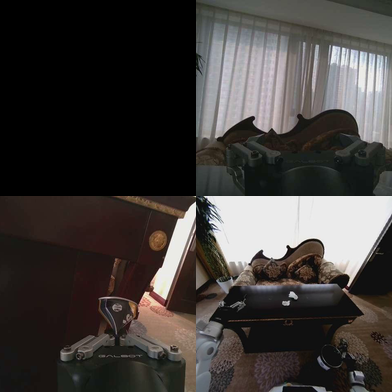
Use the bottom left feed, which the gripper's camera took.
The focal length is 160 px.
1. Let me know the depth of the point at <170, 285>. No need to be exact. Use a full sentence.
Along the camera's viewing axis, the point at <170, 285> is 205 centimeters out.
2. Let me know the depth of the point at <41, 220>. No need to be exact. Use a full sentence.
Along the camera's viewing axis, the point at <41, 220> is 30 centimeters out.
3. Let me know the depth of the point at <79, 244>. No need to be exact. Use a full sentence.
Along the camera's viewing axis, the point at <79, 244> is 33 centimeters out.
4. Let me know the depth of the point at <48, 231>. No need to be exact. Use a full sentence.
Along the camera's viewing axis, the point at <48, 231> is 31 centimeters out.
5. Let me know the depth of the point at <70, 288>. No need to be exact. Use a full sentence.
Along the camera's viewing axis, the point at <70, 288> is 80 centimeters out.
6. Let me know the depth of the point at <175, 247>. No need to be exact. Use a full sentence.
Along the camera's viewing axis, the point at <175, 247> is 206 centimeters out.
